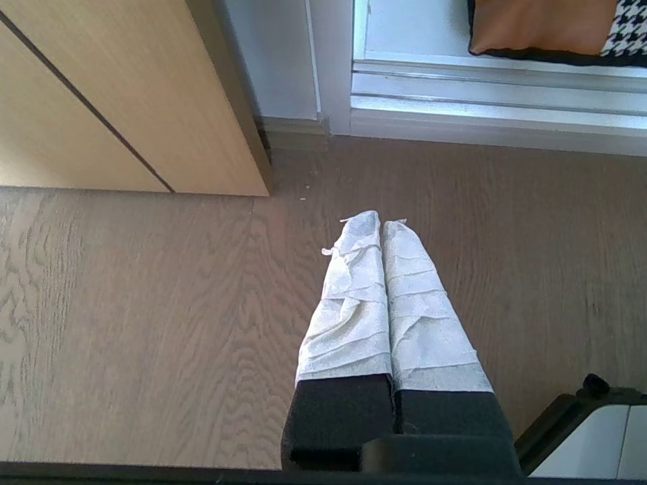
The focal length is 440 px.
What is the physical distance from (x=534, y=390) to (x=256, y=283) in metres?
0.452

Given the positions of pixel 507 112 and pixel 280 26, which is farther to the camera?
pixel 507 112

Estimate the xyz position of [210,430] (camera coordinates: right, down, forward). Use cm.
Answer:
(-16.4, 27.5, 63.6)

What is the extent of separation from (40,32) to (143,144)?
0.631ft

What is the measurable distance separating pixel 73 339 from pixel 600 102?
0.908m

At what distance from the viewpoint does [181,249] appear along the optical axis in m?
0.712

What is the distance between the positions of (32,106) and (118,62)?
0.514ft

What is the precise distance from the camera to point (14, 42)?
1.265 ft

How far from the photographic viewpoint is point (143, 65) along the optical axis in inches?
15.96

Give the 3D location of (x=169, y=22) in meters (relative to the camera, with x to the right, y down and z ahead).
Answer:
(-0.122, -0.174, 0.351)

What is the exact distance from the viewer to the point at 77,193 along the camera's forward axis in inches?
29.03

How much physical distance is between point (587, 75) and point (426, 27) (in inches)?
10.75

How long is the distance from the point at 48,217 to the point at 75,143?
23.1 cm

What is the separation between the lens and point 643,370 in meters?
0.643

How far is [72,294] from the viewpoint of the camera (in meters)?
0.694

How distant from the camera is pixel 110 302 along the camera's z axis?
69.0cm

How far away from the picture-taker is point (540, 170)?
73.9 centimetres

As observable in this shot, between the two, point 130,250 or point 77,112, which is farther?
point 130,250

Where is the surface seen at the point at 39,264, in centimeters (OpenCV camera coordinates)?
(-45.4, 3.5, 70.8)

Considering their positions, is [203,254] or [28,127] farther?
[203,254]

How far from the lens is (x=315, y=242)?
2.337 feet
